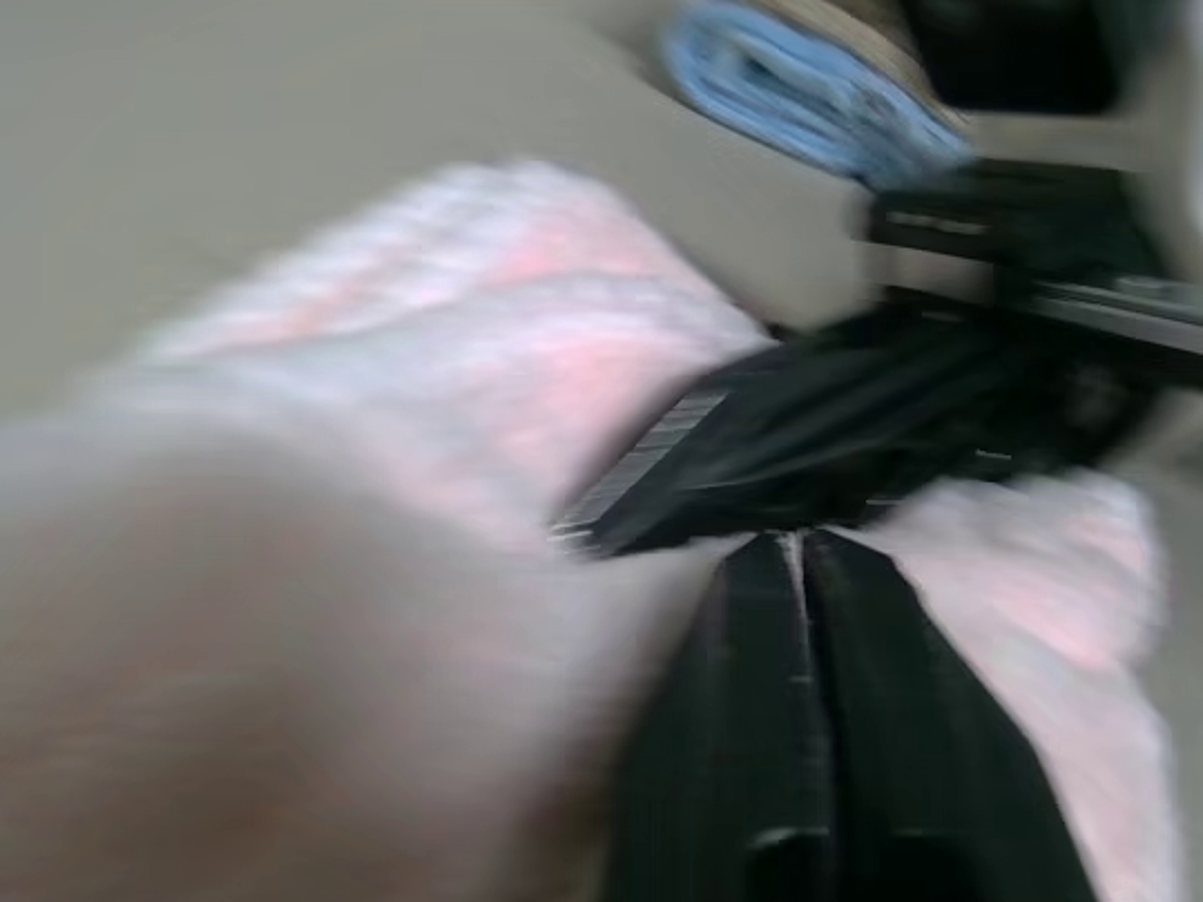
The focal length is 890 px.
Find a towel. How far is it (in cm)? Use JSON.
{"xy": [759, 74], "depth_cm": 33.9}
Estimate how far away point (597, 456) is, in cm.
12.0
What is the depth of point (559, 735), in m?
0.074
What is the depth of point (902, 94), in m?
0.333
